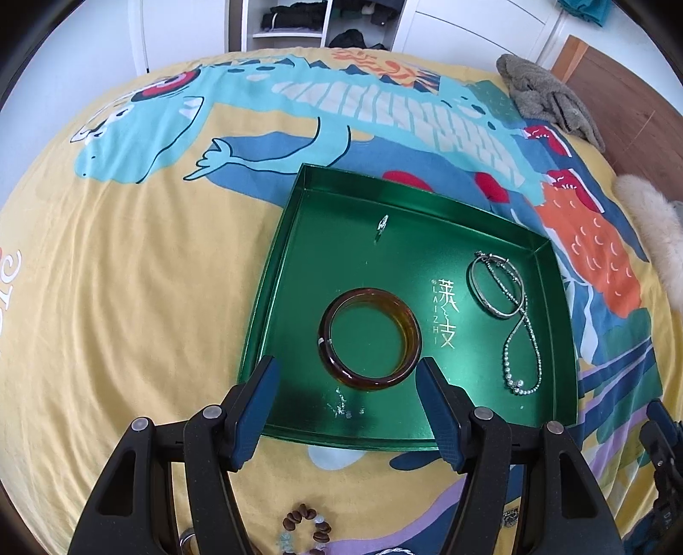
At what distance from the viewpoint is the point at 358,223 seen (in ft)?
0.788

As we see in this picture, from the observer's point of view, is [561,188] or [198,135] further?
[561,188]

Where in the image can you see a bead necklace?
(519,391)

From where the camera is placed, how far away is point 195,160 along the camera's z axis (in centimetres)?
24.7

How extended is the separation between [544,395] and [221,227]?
35.7 cm

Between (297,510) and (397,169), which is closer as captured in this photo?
(297,510)

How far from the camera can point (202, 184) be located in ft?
0.763

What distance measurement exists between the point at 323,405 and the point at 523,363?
0.630 feet

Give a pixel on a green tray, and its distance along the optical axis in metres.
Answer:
(273, 273), 0.194 metres

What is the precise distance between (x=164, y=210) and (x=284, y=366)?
0.200 meters

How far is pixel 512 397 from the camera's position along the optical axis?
0.633 ft

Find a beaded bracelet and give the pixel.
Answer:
(295, 521)

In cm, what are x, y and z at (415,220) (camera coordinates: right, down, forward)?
(6.8, -7.1, 25.4)

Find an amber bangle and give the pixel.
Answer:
(368, 293)

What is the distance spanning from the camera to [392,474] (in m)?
0.154

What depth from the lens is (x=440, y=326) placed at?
21.1 cm

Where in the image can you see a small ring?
(381, 223)

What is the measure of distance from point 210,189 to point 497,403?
1.125ft

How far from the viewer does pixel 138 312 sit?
0.169 m

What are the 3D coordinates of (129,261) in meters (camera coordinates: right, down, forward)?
(-0.204, -0.027, 0.183)

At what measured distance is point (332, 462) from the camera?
154 mm

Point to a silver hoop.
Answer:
(500,315)

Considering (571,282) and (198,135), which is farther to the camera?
(198,135)
